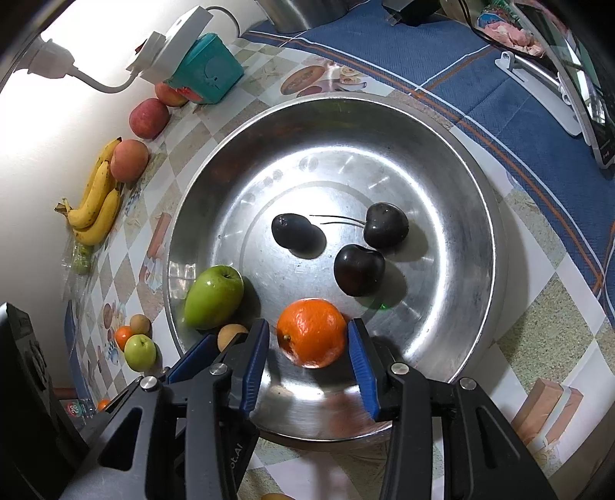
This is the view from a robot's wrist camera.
Of the two, point (342, 371) and the bowl seen at (488, 215), the one nearest the camera is the bowl seen at (488, 215).
From the viewpoint of this photo, the orange mandarin seen at (312, 332) is 11.3 cm away.
From the lens, point (201, 350) is about 13.8 cm away.
In the real scene, point (201, 350) and the orange mandarin seen at (312, 332) are separated by 8.0 cm, point to point.
